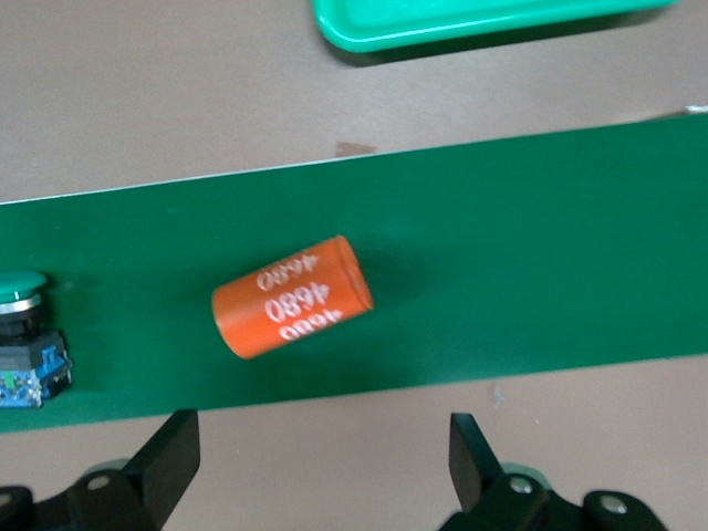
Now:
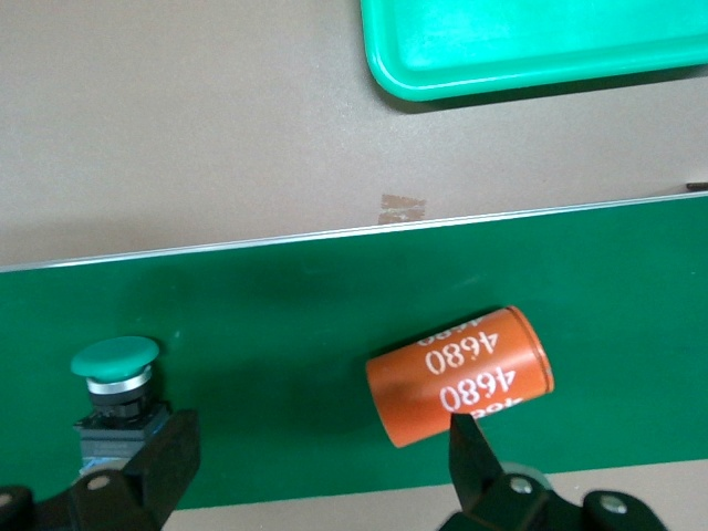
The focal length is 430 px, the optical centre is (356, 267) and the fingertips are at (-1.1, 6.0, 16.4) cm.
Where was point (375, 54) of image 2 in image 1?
[321, 12]
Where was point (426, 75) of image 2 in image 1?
[371, 30]
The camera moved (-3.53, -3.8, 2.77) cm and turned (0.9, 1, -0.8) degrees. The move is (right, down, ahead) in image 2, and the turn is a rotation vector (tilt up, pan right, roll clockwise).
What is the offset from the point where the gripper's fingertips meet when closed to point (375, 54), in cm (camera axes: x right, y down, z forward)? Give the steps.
Same point in image 1: (321, 12)
Lens distortion: small
With the camera's turn undone = (321, 12) rotated by (-0.9, -1, 0.8) degrees = (317, 20)
Parallax in x = 317 - 375 = -58 px
Pixels from centre = 317 - 356 = -39 px
Depth = (focal length * move right - pixels from centre * move ahead) / parallax = (430 * (-3.53) - (-39) * 2.77) / (-58) = (-1517.9 - (-108.03)) / (-58) = -1409.87 / (-58) = 24.3 cm
Right of the camera = (x - centre x) * depth / focal length = (375 - 356) * 24.3 / 430 = 1.1 cm
Down from the camera = (y - centre y) * depth / focal length = (54 - 267) * 24.3 / 430 = -12.0 cm
Offset = (right, down, depth) - fingertips = (1.1, -12.0, 24.3) - (-1.1, 6.0, 16.4) = (2.2, -18.0, 7.9) cm
If I closed now, would that point be between the fingertips? no
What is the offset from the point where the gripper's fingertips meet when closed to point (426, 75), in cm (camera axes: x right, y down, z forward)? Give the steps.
Same point in image 1: (371, 30)
Lens distortion: small
With the camera's turn undone = (371, 30) rotated by (-0.9, -1, 0.8) degrees = (367, 39)
Parallax in x = 367 - 426 = -59 px
Pixels from centre = 367 - 356 = 11 px
Depth = (focal length * move right - pixels from centre * move ahead) / parallax = (430 * (-3.53) - 11 * 2.77) / (-59) = (-1517.9 - 30.47) / (-59) = -1548.37 / (-59) = 26.2 cm
Right of the camera = (x - centre x) * depth / focal length = (426 - 356) * 26.2 / 430 = 4.3 cm
Down from the camera = (y - centre y) * depth / focal length = (75 - 267) * 26.2 / 430 = -11.7 cm
Offset = (right, down, depth) - fingertips = (4.3, -11.7, 26.2) - (-1.1, 6.0, 16.4) = (5.4, -17.7, 9.8) cm
If I closed now, would that point be between the fingertips? no
